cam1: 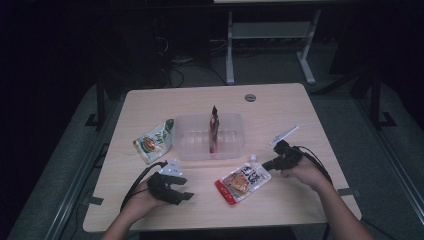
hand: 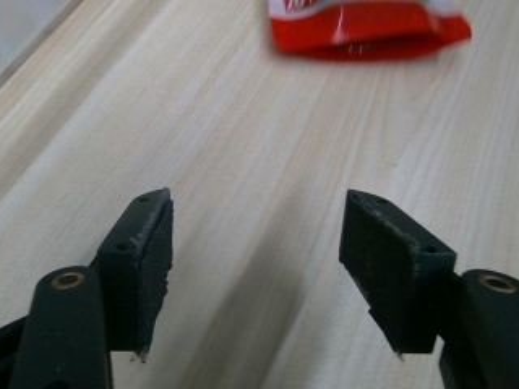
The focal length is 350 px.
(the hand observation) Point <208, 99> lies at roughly 14 centimetres from the camera.
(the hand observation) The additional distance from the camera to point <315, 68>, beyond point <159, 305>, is 8 centimetres.
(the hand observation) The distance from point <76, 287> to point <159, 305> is 3 centimetres.
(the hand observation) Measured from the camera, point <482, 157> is 16 centimetres away.
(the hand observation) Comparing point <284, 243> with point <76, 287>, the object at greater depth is point <284, 243>.
